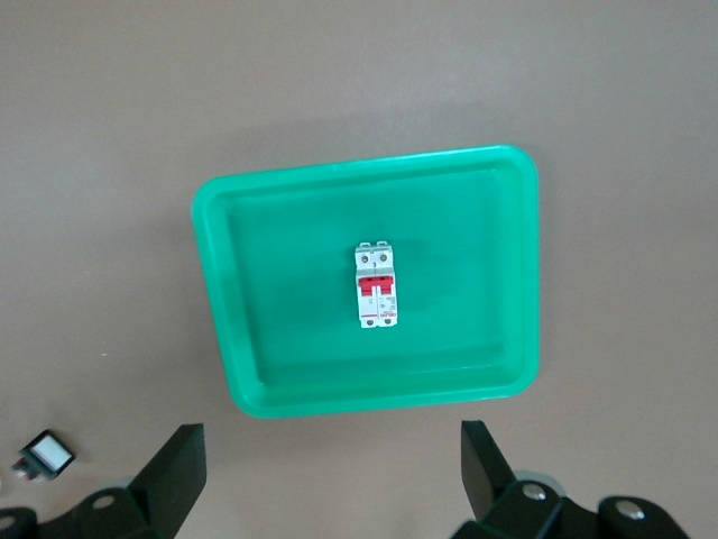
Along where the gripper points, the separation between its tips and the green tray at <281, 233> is 30 cm.
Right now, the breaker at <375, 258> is 26 cm from the gripper tips.
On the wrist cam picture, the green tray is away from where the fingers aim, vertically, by 7 cm up.
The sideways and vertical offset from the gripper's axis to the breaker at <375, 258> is 3 cm right and 4 cm up.
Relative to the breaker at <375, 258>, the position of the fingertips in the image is lower.
